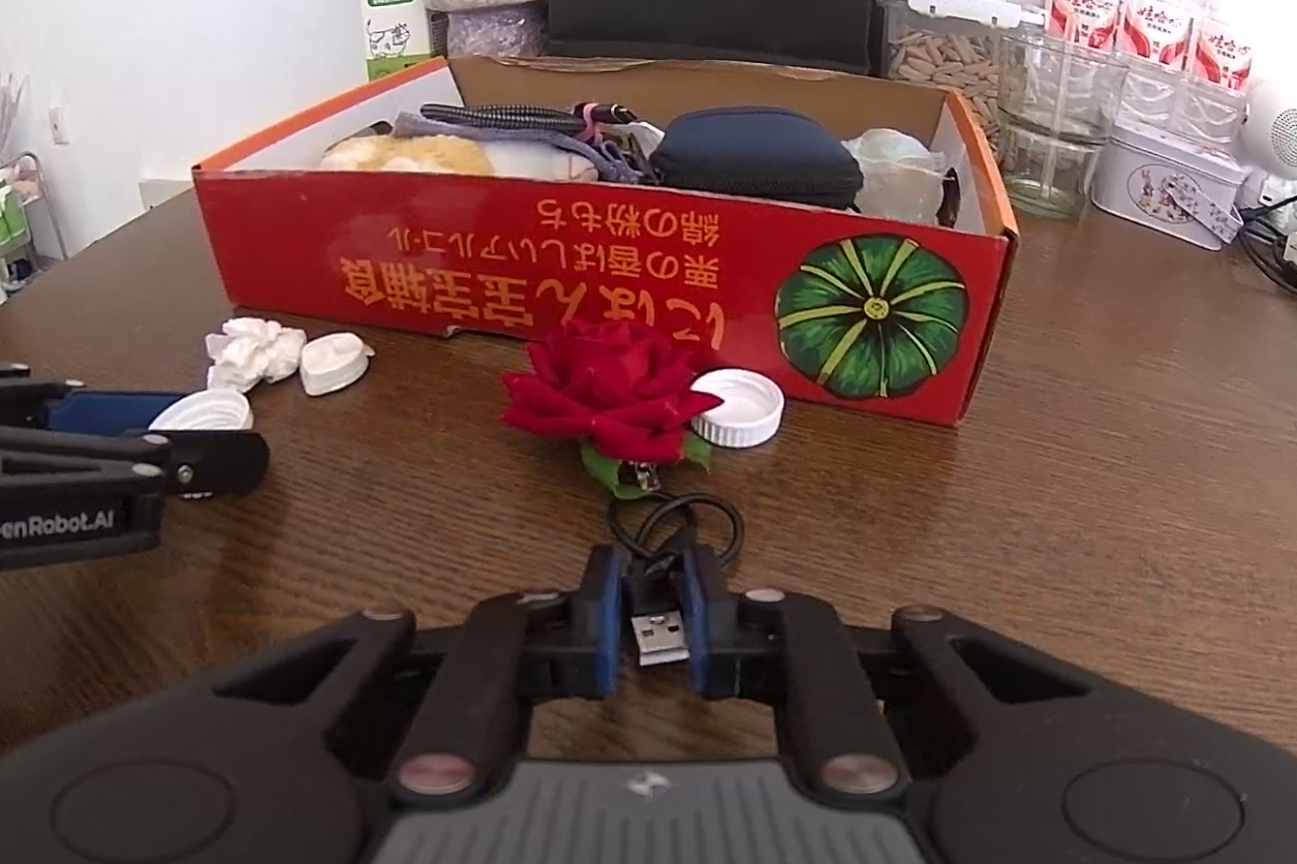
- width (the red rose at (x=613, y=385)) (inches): 2
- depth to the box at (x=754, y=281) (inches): 9
